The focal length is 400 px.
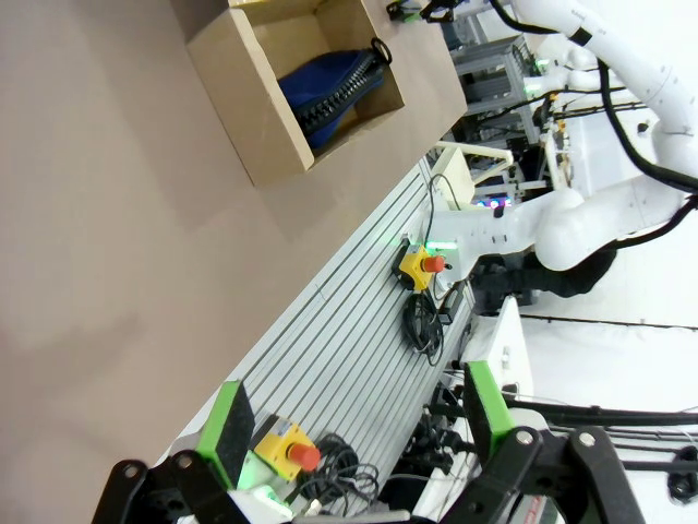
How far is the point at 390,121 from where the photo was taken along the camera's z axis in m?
0.649

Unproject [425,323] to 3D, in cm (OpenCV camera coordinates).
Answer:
(18.5, 13.4, 94.2)

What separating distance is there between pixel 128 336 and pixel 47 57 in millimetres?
267

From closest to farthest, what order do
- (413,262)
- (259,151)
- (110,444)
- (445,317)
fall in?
1. (110,444)
2. (259,151)
3. (413,262)
4. (445,317)

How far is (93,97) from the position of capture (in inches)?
11.03

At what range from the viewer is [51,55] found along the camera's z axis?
0.789 feet

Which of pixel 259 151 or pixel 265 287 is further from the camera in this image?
pixel 265 287

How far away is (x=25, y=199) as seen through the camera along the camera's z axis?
0.240 meters

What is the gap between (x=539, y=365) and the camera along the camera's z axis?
2.723 m

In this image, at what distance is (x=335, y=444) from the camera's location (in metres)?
0.708

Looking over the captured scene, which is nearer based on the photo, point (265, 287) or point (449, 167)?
point (265, 287)

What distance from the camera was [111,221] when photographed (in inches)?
11.99

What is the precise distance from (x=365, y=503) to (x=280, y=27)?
90.7cm

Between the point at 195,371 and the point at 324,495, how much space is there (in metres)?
0.439

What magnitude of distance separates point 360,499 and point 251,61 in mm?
818

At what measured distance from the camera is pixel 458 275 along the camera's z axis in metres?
0.990

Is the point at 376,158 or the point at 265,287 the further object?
the point at 376,158

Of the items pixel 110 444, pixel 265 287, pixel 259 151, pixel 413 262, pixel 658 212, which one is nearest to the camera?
pixel 110 444

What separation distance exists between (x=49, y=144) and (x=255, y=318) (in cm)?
28.0

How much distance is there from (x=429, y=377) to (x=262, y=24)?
896mm

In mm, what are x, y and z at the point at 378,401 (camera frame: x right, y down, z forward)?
(65, 294, 842)

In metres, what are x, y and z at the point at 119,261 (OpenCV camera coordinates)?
(-0.204, -0.006, 0.310)

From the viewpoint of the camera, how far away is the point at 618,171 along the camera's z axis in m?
2.062
